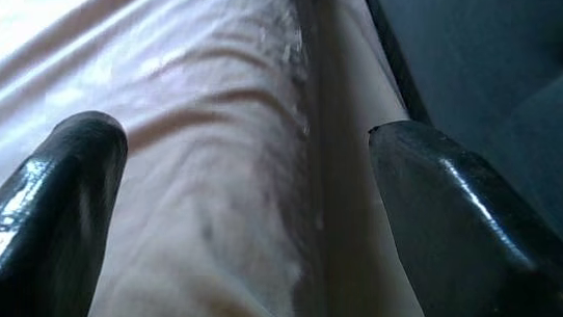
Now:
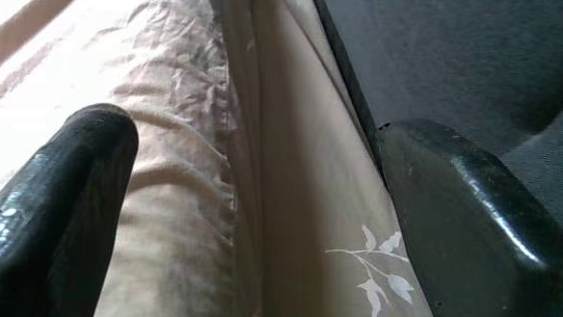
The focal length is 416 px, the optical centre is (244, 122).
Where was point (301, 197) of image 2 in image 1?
[351, 158]
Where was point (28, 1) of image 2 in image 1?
out of view
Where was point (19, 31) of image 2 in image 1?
out of view
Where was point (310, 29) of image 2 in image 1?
[364, 27]
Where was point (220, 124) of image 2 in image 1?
[294, 72]
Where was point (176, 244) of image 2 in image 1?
[263, 140]
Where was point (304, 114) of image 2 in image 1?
[356, 94]
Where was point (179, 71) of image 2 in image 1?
[262, 27]
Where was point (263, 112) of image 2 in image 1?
[320, 87]
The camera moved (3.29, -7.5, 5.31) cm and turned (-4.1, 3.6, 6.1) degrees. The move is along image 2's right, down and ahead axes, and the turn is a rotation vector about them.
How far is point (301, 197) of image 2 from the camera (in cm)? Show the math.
In image 1: (351, 158)
Lens distortion: small
Corrected for the turn = (351, 158) rotated by (4.1, -3.6, -6.1) degrees = (325, 118)
Parallax in y = 118 - 197 = -79 px
Pixels from centre = 118 - 122 = -4 px
Depth = (focal length * move down - pixels from centre * move ahead) / parallax = (416 * (-7.5) - (-4) * 5.31) / (-79) = (-3120 - (-21.24)) / (-79) = -3098.76 / (-79) = 39.2 cm
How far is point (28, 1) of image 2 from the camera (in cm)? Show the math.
In image 1: out of view, so can't triangulate
Depth ≈ 40.4 cm
